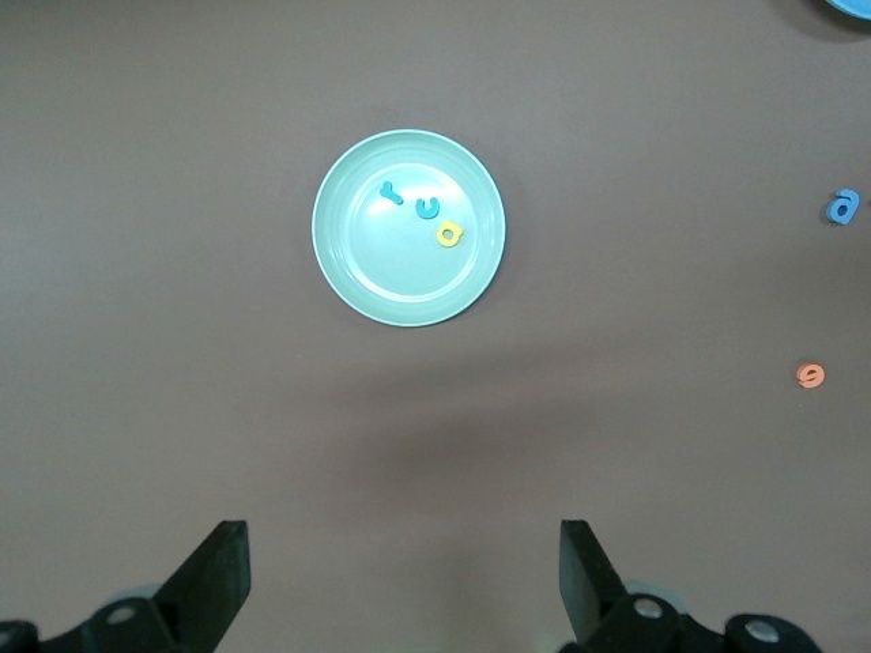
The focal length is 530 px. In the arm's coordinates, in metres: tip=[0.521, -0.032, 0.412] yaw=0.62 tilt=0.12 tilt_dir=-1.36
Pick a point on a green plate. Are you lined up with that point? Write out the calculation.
Green plate: pixel (385, 261)
Spot straight below the gripper: (448, 315)
Gap right in the image ≈ -0.066 m
Gap up in the image ≈ 0.057 m
Image right, in the arm's axes = (cos(yaw), sin(yaw)) = (cos(0.62), sin(0.62)) = (0.814, 0.581)
Image up, in the arm's axes = (-sin(yaw), cos(yaw)) = (-0.581, 0.814)
Move = gap right * image right + gap up * image up = -0.066 * (0.814, 0.581) + 0.057 * (-0.581, 0.814) = (-0.087, 0.008) m
Target = tip + move = (0.521, -0.032) + (-0.087, 0.008) = (0.434, -0.024) m
Distance to move = sqrt((-0.087)^2 + 0.008^2) = 0.087 m
Lined up (within 0.02 m)? 0.087 >= 0.02, so no
